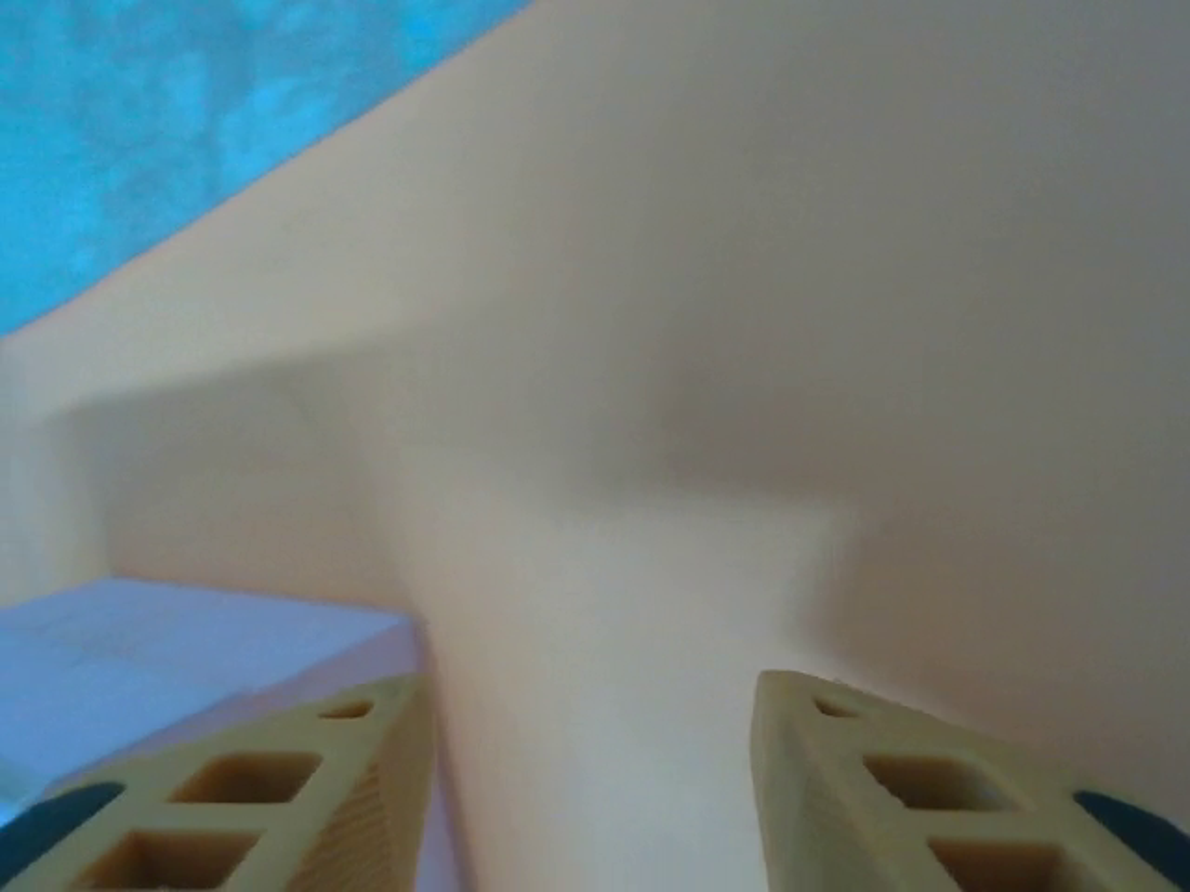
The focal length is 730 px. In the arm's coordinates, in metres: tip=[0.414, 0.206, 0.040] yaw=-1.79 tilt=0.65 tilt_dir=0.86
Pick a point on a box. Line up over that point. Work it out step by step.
Box: at (166, 651)
Going straight down, the gripper lands at: (689, 633)
Error right in the picture: about -0.099 m
Error up in the picture: about -0.017 m
Picture right, in the arm's axes = (cos(yaw), sin(yaw)) = (cos(-1.79), sin(-1.79)) = (-0.217, -0.976)
Picture up, in the arm's axes = (-sin(yaw), cos(yaw)) = (0.976, -0.217)
Move = error right * picture right + error up * picture up = -0.099 * (-0.217, -0.976) + (-0.017) * (0.976, -0.217) = (0.005, 0.100) m
Target = tip + move = (0.414, 0.206) + (0.005, 0.100) = (0.419, 0.306) m
Distance to move = sqrt(0.005^2 + 0.100^2) = 0.100 m
Lined up to begin with (within 0.02 m)? 0.100 >= 0.02, so no
